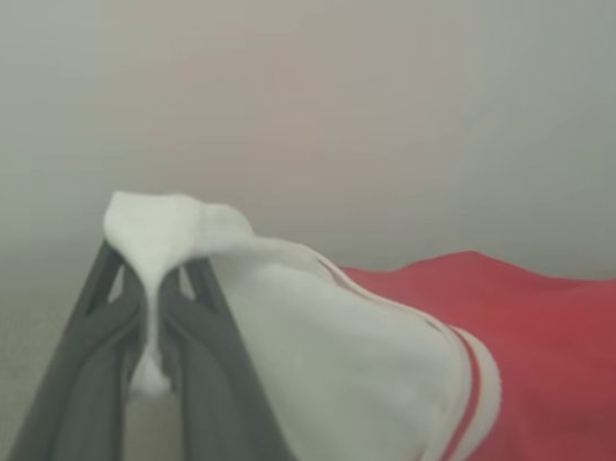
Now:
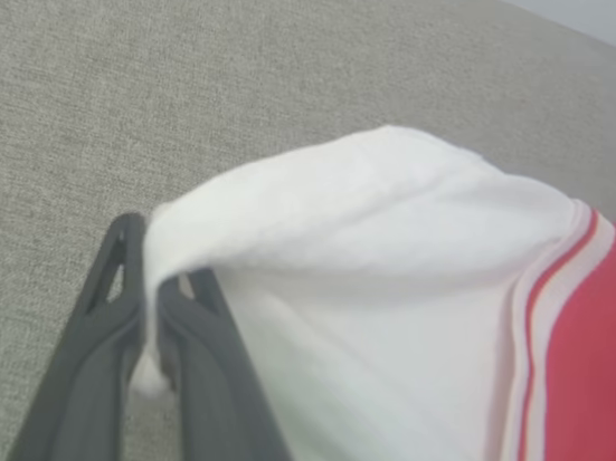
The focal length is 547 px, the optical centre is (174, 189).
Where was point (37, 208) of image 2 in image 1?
out of view
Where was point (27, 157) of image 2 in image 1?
out of view
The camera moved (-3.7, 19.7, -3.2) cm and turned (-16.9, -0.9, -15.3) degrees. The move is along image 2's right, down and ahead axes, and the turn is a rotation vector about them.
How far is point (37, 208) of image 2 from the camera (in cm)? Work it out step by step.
Match in image 1: out of view, so can't triangulate
Depth by eye ≈ 17.8 cm
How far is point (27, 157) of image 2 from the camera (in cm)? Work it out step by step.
Match in image 1: out of view, so can't triangulate
Depth by eye ≈ 18.8 cm
